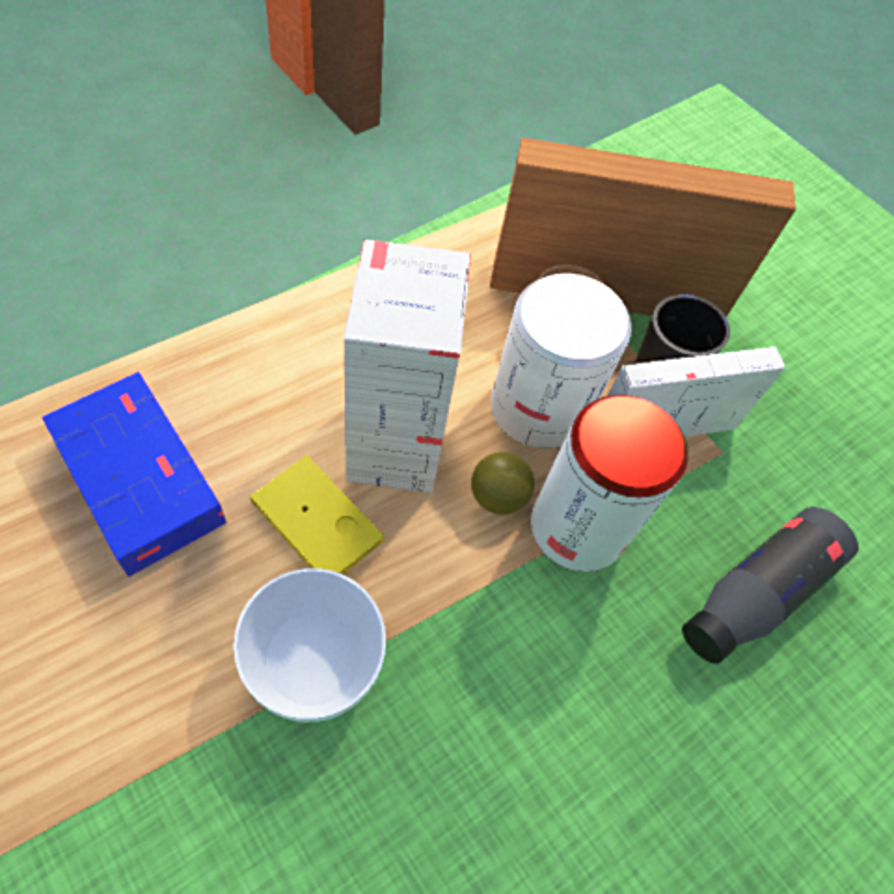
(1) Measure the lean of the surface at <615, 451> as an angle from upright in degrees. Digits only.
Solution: 90
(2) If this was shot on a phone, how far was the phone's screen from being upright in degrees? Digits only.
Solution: 60
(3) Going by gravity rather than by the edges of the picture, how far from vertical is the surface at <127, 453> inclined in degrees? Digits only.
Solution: 90
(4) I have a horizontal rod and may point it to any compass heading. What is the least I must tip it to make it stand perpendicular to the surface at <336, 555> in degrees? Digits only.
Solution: 90
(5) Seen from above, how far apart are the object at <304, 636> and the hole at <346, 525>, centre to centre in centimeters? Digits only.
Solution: 9.0
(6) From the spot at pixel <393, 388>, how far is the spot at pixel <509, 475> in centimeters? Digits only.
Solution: 11.5
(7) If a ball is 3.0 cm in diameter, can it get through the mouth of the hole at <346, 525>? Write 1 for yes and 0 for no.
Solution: 0
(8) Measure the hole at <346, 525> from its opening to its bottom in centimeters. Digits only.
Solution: 0.4
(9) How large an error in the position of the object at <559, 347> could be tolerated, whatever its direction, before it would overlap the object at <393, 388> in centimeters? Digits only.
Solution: 3.5
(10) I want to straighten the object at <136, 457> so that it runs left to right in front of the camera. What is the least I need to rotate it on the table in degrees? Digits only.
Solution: 54
